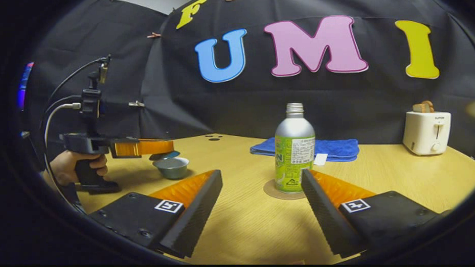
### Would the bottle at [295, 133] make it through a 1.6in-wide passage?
No

